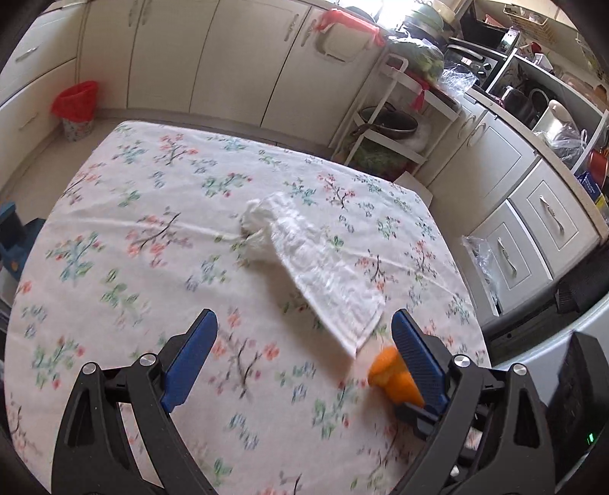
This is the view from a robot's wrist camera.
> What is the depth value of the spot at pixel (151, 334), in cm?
11.8 cm from the camera.
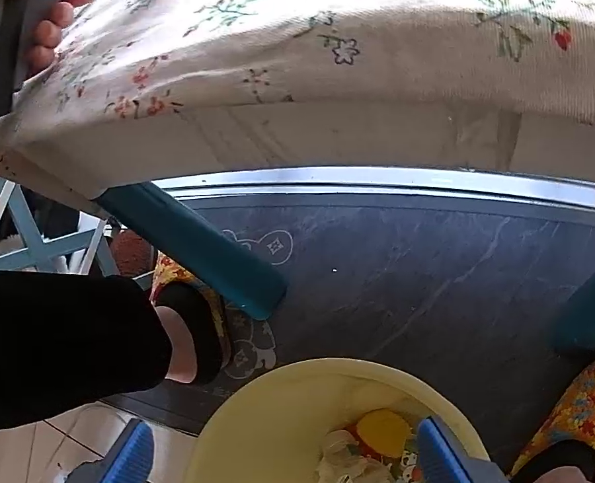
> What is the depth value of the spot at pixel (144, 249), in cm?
66.2 cm from the camera.
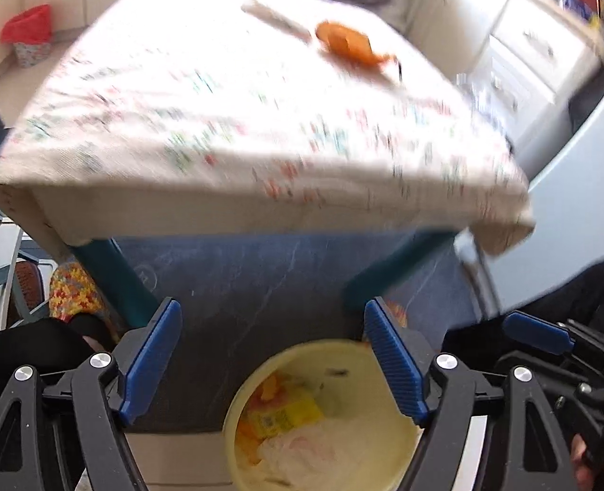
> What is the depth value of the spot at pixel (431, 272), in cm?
73.2 cm from the camera.
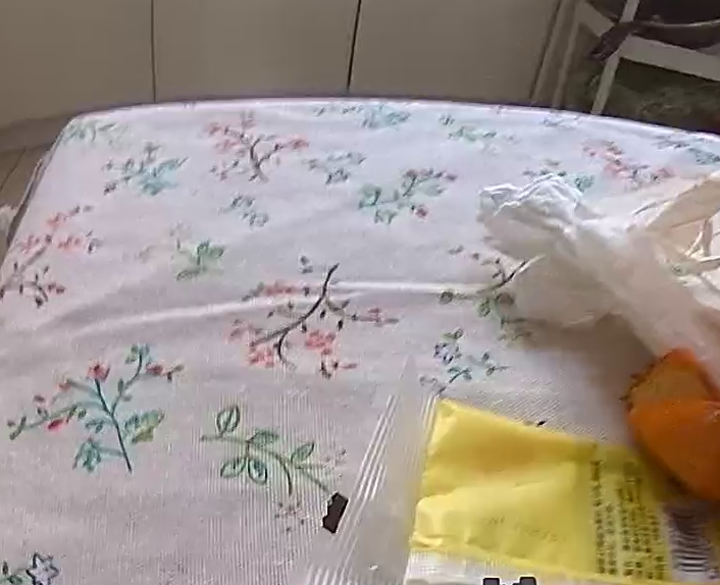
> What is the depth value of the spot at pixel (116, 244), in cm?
23.6 cm from the camera.
